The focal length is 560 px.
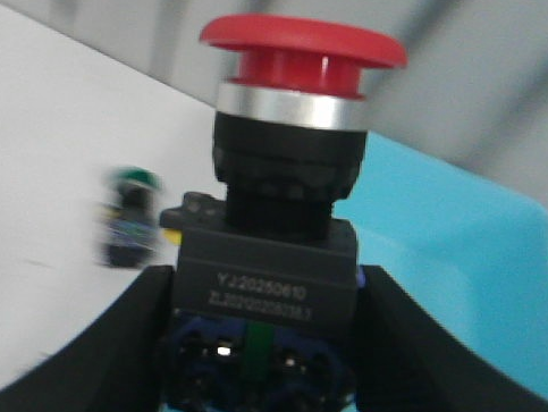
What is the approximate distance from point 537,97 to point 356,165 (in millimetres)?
419

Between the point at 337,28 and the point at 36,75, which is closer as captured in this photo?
the point at 337,28

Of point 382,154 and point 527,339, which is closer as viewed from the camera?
point 527,339

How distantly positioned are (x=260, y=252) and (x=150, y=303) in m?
0.020

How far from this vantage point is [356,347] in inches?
3.27

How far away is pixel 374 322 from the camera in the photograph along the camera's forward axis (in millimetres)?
93

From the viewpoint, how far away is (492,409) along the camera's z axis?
0.225 ft

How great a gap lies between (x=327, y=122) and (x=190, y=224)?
30mm

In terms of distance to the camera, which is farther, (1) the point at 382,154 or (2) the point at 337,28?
(1) the point at 382,154

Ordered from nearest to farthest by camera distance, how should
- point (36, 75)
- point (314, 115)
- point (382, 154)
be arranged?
1. point (314, 115)
2. point (382, 154)
3. point (36, 75)

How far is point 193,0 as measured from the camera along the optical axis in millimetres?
489

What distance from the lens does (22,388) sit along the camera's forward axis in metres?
0.071

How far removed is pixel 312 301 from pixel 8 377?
322mm

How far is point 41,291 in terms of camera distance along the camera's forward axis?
0.395 m

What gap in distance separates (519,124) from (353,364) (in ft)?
1.496

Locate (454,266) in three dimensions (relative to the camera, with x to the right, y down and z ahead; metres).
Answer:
(0.169, 0.056, 0.534)

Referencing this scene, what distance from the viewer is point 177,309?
3.73 inches

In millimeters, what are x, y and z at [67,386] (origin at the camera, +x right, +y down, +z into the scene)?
(-26, 22, 71)

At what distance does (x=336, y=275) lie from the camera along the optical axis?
94mm

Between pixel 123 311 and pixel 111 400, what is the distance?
0.025 m

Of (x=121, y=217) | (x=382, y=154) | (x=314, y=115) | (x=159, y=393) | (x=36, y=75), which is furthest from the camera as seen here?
(x=36, y=75)

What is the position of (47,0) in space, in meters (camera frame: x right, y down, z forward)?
(-0.228, -0.206, 0.549)

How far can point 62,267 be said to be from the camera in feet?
1.355
